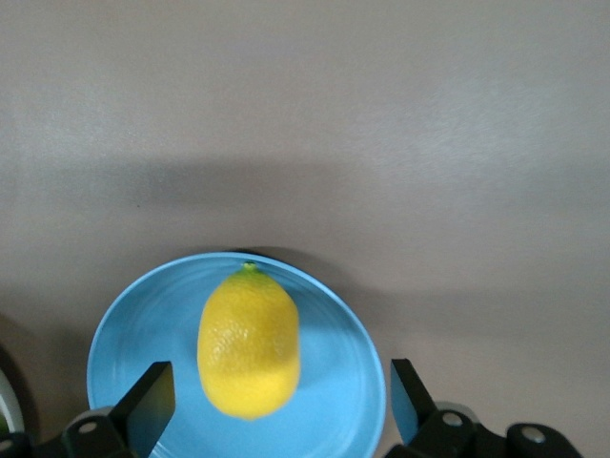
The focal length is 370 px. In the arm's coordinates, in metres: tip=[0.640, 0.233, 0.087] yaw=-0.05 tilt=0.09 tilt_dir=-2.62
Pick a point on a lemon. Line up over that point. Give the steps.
Lemon: at (249, 363)
Spot straight below the gripper: (295, 317)
Gap right in the image ≈ -0.023 m
Gap up in the image ≈ -0.017 m
Image right, in the arm's axes = (cos(yaw), sin(yaw)) = (cos(-0.05), sin(-0.05)) = (0.999, -0.050)
Image up, in the arm's axes = (-sin(yaw), cos(yaw)) = (0.050, 0.999)
Move = gap right * image right + gap up * image up = -0.023 * (0.999, -0.050) + (-0.017) * (0.050, 0.999) = (-0.024, -0.016) m
Goal = tip + move = (0.640, 0.233) + (-0.024, -0.016) = (0.616, 0.217) m
Distance to move = sqrt((-0.024)^2 + (-0.016)^2) = 0.029 m
Already lined up (within 0.02 m)? 0.029 >= 0.02, so no
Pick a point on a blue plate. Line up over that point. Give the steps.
Blue plate: at (334, 415)
Spot straight below the gripper: (295, 317)
Gap right in the image ≈ 0.023 m
Gap up in the image ≈ -0.084 m
Image right, in the arm's axes = (cos(yaw), sin(yaw)) = (cos(-0.05), sin(-0.05)) = (0.999, -0.050)
Image up, in the arm's axes = (-sin(yaw), cos(yaw)) = (0.050, 0.999)
Move = gap right * image right + gap up * image up = 0.023 * (0.999, -0.050) + (-0.084) * (0.050, 0.999) = (0.019, -0.085) m
Goal = tip + move = (0.640, 0.233) + (0.019, -0.085) = (0.659, 0.148) m
Distance to move = sqrt(0.019^2 + (-0.085)^2) = 0.087 m
Already lined up (within 0.02 m)? 0.087 >= 0.02, so no
